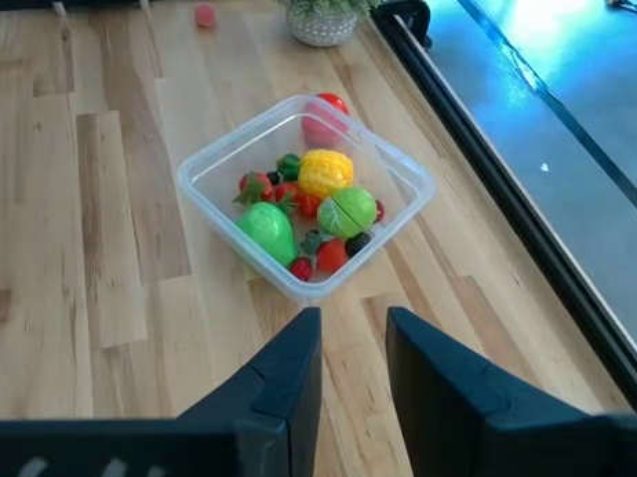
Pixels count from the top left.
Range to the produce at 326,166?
41.5 cm
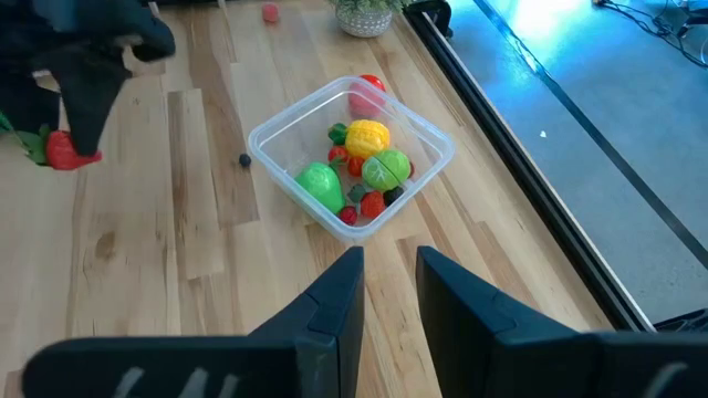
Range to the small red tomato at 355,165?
41.8 cm
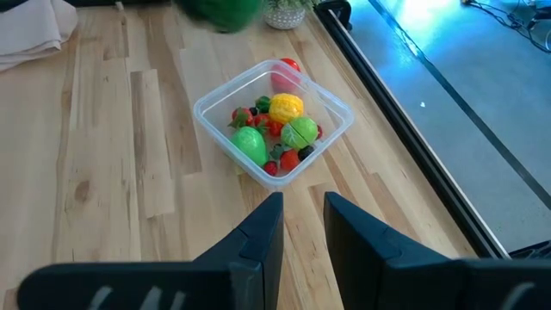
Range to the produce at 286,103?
41.5 cm
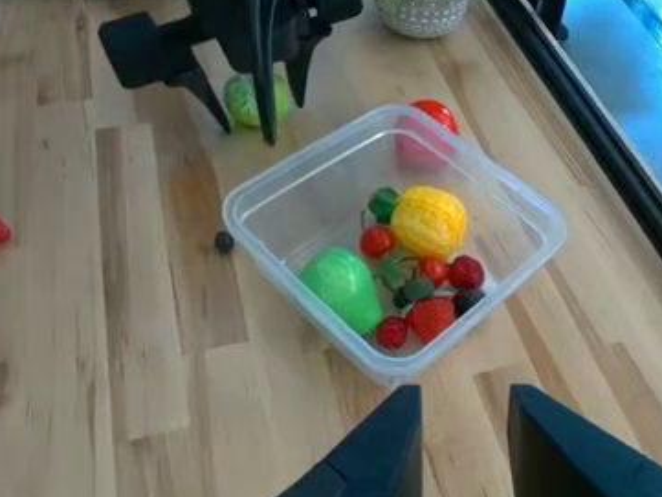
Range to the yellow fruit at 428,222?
41.2 cm
